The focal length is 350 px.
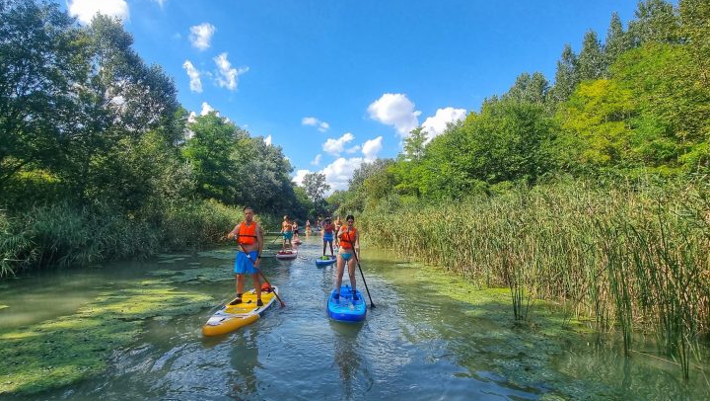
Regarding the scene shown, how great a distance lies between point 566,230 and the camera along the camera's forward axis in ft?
24.2

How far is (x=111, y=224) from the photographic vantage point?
14.7 m

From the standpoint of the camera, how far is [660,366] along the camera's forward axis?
16.3 feet

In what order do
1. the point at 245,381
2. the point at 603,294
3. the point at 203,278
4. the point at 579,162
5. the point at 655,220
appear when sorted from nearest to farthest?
the point at 245,381 < the point at 655,220 < the point at 603,294 < the point at 203,278 < the point at 579,162

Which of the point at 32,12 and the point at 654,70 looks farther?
the point at 654,70

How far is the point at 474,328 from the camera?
22.2 feet

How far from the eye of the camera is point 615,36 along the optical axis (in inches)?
2116

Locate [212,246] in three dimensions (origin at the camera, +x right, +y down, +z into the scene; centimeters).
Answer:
(-933, 297, 2261)

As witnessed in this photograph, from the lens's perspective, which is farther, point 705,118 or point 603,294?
point 705,118

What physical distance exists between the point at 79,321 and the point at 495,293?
922 centimetres

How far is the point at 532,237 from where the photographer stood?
27.3ft

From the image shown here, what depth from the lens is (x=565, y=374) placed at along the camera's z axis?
4831 millimetres

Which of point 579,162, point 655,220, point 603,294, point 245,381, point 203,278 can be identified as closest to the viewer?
point 245,381

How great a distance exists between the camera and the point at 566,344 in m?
5.86

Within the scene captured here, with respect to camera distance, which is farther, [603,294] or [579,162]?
[579,162]

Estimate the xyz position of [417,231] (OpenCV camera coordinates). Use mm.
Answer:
(2790, 1392, 16372)

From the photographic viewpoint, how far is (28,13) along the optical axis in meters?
13.2

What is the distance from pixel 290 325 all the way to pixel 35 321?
15.2 feet

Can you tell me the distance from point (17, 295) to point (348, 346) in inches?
324

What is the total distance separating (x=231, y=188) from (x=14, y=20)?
71.9ft

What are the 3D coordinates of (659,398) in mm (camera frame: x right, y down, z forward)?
(3318, 2162, 4177)

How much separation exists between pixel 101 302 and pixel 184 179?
17274 millimetres

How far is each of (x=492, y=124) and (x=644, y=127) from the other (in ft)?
23.9
